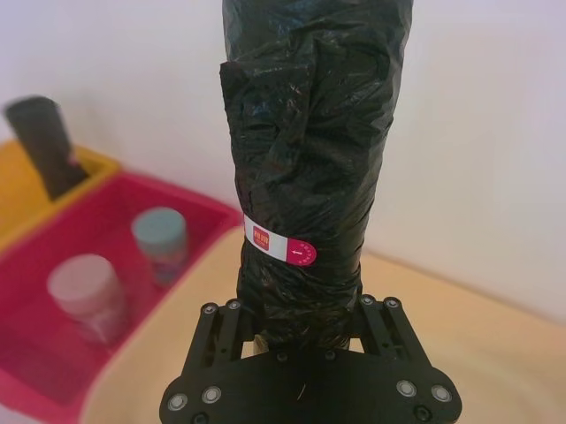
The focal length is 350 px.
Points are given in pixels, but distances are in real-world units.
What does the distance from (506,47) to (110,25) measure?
346 mm

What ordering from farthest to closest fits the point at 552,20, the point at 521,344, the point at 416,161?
the point at 521,344 → the point at 416,161 → the point at 552,20

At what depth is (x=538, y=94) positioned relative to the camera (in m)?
0.202

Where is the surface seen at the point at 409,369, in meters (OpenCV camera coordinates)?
(0.039, 0.049, 0.107)

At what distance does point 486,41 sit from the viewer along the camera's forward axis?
0.200 meters

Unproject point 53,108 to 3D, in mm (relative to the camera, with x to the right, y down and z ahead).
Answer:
(-245, -109, 364)

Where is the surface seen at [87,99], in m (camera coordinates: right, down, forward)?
(-0.249, -0.142, 0.434)

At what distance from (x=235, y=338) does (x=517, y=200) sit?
0.224m

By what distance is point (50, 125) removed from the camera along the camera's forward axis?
0.364 metres

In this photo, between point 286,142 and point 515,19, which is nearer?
point 286,142

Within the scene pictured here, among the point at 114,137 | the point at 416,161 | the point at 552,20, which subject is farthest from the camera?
the point at 114,137

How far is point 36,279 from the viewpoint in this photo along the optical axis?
0.359m

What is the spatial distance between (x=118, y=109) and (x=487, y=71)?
1.265 feet

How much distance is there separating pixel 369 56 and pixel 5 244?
38.6cm

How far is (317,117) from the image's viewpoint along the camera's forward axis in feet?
0.301

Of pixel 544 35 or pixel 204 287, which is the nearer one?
pixel 544 35

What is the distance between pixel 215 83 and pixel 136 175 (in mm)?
178

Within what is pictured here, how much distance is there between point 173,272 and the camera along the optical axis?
0.364 metres

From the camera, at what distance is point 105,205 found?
1.366 ft

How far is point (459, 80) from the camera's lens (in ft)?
0.719

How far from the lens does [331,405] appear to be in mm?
97

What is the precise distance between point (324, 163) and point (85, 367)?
0.333 meters

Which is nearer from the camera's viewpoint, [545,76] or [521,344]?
[545,76]
